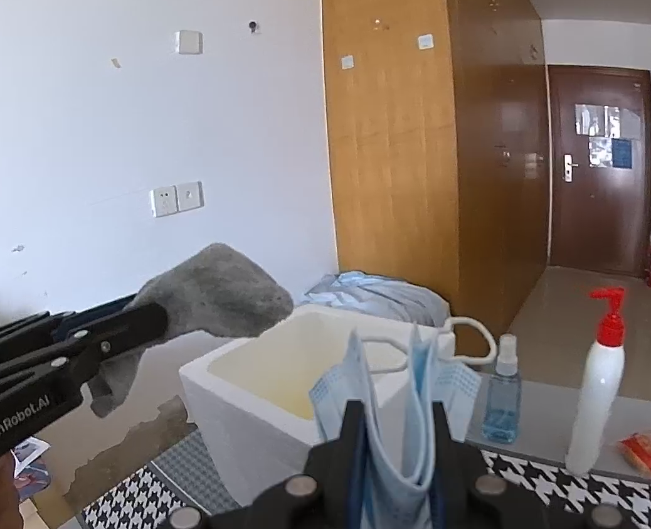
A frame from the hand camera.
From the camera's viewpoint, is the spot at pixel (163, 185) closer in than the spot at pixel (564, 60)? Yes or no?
Yes
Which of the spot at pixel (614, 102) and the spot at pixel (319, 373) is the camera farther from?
The spot at pixel (614, 102)
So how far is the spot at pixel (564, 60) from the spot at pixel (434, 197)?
2.79 m
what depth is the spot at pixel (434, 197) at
1.38 m
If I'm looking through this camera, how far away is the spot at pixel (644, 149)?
2.44 m
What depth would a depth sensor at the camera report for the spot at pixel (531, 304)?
2.48 m
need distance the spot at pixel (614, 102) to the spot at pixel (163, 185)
3.57 m
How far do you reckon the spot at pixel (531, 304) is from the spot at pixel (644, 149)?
1.90 m
